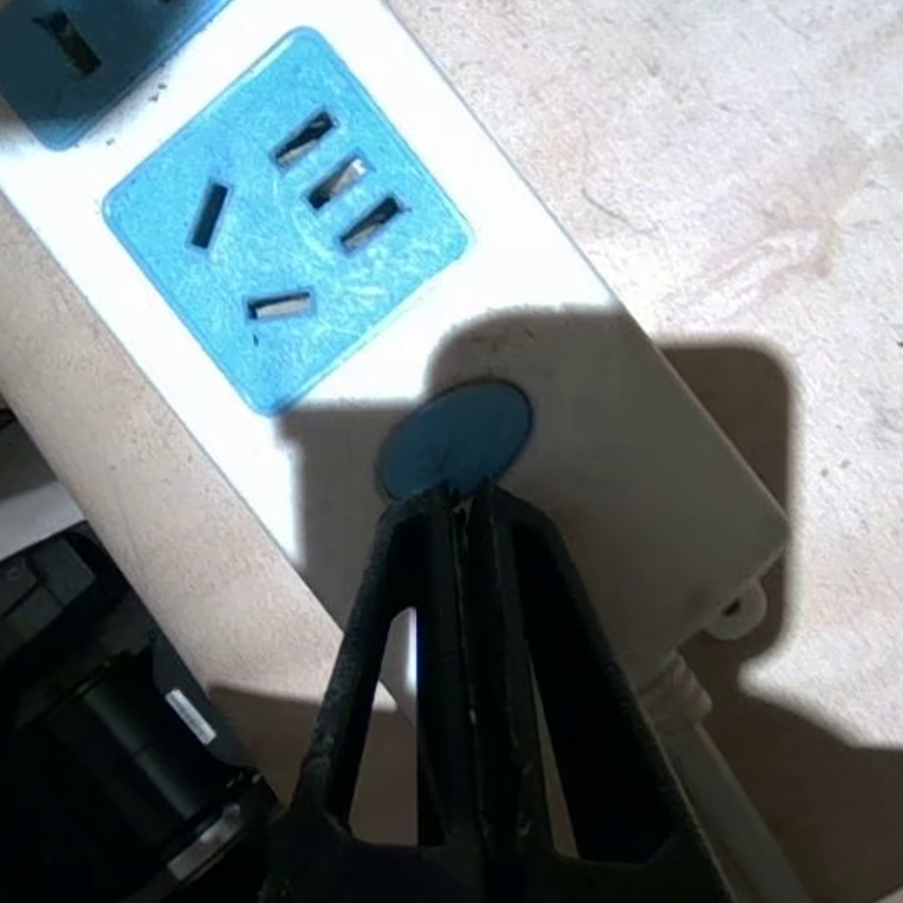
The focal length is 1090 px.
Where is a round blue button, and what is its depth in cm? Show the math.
Position in the image: (455, 433)
Opposite edges: (374, 464), (534, 418)
Span in the image = sqrt((534 - 374)^2 + (464 - 418)^2) = 166 px
True span: about 2.2 cm
Distance = focal length * true span / span in the image = 1090 * 2.2 / 166 = 14.4 cm
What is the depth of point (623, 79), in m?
0.139
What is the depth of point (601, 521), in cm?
13.6
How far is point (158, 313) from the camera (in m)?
0.147
